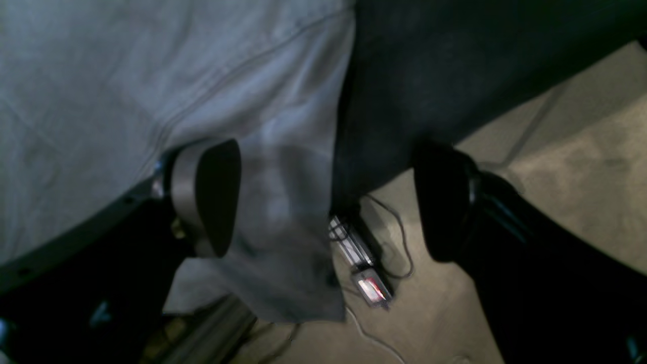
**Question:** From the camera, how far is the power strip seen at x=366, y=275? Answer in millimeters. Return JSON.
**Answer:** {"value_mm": 880}

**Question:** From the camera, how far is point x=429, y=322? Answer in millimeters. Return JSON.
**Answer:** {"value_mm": 938}

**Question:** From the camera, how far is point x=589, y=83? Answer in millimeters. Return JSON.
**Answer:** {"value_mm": 645}

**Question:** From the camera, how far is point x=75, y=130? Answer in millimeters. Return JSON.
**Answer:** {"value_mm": 223}

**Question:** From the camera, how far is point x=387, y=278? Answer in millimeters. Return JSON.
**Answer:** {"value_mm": 925}

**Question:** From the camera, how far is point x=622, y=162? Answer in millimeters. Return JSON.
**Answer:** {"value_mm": 659}

